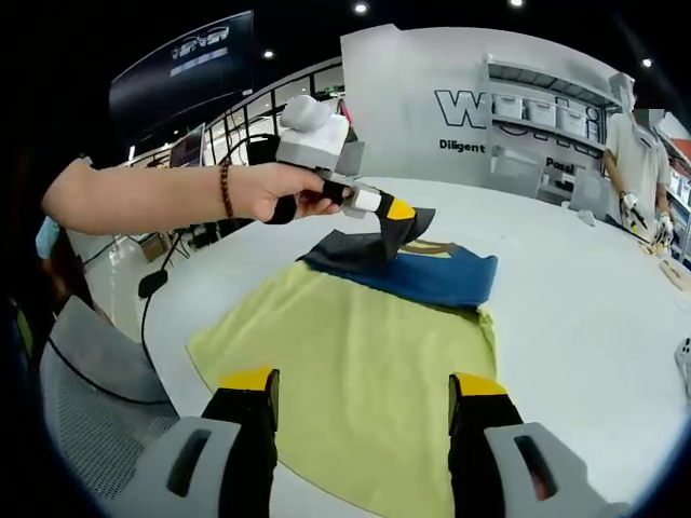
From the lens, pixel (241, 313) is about 29.9 cm away.
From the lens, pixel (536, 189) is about 128.6 cm away.
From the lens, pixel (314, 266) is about 38.4 cm away.
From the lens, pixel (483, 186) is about 219.9 cm away.
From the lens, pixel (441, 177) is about 240.2 cm away.
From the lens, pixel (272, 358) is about 23.1 cm away.
